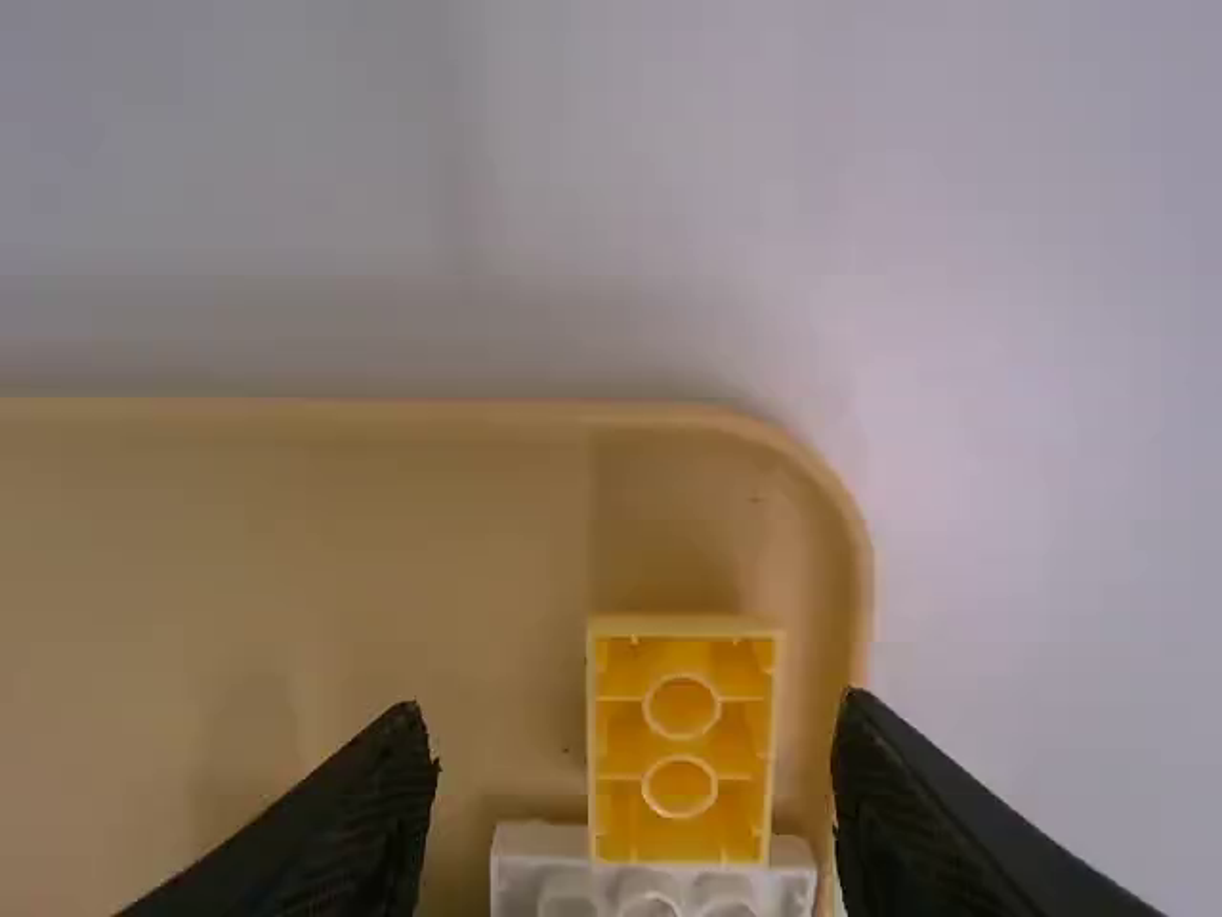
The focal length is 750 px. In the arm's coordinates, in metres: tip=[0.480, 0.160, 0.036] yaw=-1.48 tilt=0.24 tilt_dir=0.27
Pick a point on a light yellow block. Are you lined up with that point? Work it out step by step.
Light yellow block: at (680, 686)
Where the gripper would land: (640, 616)
Offset right in the picture ≈ 0.007 m
Offset up in the picture ≈ -0.013 m
Picture right, in the arm's axes = (cos(yaw), sin(yaw)) = (cos(-1.48), sin(-1.48)) = (0.091, -0.996)
Picture up, in the arm's axes = (-sin(yaw), cos(yaw)) = (0.996, 0.091)
Move = offset right × picture right + offset up × picture up = 0.007 × (0.091, -0.996) + (-0.013) × (0.996, 0.091) = (-0.012, -0.008) m
Goal = tip + move = (0.480, 0.160) + (-0.012, -0.008) = (0.468, 0.152) m
Length of the move = √((-0.012)² + (-0.008)²) = 0.014 m
Lined up (within 0.02 m)? 0.014 < 0.02, so yes
